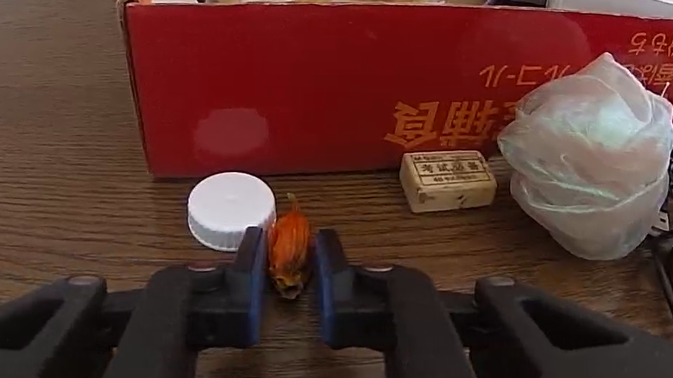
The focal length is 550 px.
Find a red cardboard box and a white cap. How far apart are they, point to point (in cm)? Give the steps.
Red cardboard box: pixel (296, 86), depth ≈ 17.6 cm
White cap: pixel (232, 208), depth ≈ 17.7 cm
Difference in the image plane ≈ 4.5 cm
Depth difference = 17.7 − 17.6 = 0.1 cm
Total distance = √(difference in the image plane² + depth difference²) = √(4.5² + 0.1²) = 4.5 cm
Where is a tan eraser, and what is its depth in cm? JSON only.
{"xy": [448, 180], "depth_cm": 18.5}
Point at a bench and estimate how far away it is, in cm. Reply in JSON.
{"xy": [0, 131], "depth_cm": 22.3}
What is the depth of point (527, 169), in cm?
15.9
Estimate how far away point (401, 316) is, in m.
0.083
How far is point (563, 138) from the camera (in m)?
0.150
